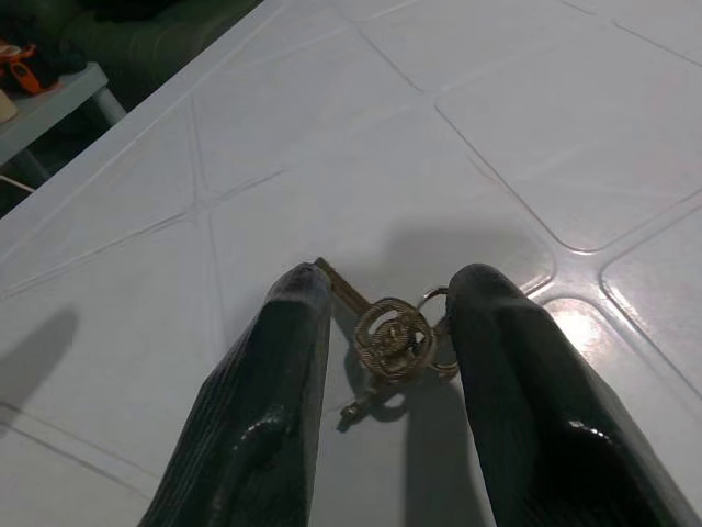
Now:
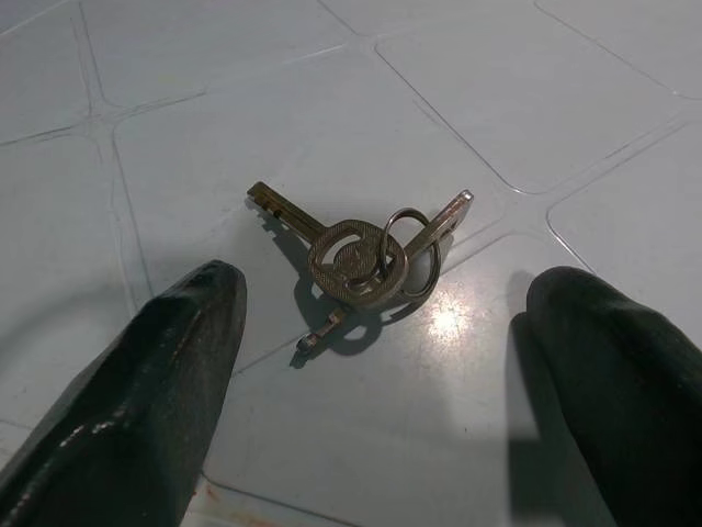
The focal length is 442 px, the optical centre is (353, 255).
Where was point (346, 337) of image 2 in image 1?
[385, 404]
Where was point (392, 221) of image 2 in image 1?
[425, 298]
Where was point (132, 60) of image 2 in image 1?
[226, 147]
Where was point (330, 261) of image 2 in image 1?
[371, 337]
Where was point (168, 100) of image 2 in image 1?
[252, 182]
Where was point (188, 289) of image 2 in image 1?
on the gripper
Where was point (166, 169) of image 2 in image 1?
[248, 248]
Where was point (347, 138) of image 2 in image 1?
[402, 204]
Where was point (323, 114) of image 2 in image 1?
[381, 182]
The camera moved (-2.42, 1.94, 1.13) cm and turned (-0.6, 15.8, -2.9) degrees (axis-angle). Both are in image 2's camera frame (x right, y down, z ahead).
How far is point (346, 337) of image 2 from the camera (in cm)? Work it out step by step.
Match in image 1: (385, 404)
Lens distortion: small
With the camera's turn undone = (385, 404) rotated by (0.6, -15.8, 2.9) degrees = (254, 400)
Disparity in x = 254 - 346 = -92 px
Pixels from centre = 254 - 353 = -99 px
Depth = (focal length * move right - pixels from centre * move ahead) / disparity = (442 * (-2.42) - (-99) * 1.13) / (-92) = (-1069.64 - (-111.87)) / (-92) = -957.77 / (-92) = 10.4 cm
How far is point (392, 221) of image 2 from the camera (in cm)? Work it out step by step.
Match in image 1: (425, 298)
Lens distortion: small
With the camera's turn undone = (425, 298) rotated by (0.6, -15.8, 2.9) degrees = (300, 294)
Disparity in x = 300 - 392 = -92 px
Pixels from centre = 300 - 353 = -53 px
Depth = (focal length * move right - pixels from centre * move ahead) / disparity = (442 * (-2.42) - (-53) * 1.13) / (-92) = (-1069.64 - (-59.89)) / (-92) = -1009.75 / (-92) = 11.0 cm
